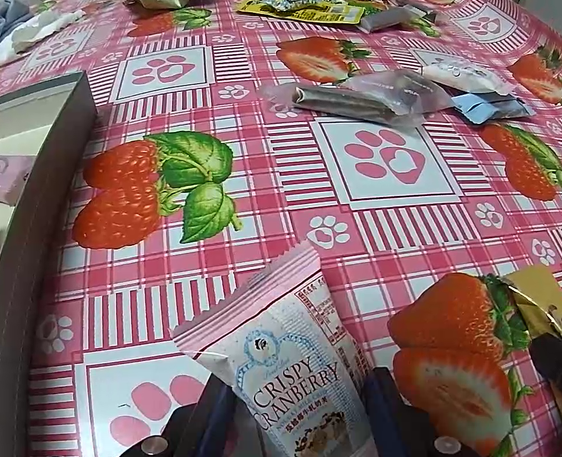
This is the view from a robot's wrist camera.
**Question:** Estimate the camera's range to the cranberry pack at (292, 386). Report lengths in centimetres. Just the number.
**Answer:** 9.6

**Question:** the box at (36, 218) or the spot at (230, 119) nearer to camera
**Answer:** box at (36, 218)

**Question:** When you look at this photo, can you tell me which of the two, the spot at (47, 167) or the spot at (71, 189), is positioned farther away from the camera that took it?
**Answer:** spot at (71, 189)

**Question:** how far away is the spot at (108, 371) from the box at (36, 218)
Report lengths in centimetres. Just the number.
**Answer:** 7.7

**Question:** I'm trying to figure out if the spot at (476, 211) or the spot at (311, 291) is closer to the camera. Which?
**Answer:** spot at (311, 291)

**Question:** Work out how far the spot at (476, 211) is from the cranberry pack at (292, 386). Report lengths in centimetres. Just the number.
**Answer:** 14.6

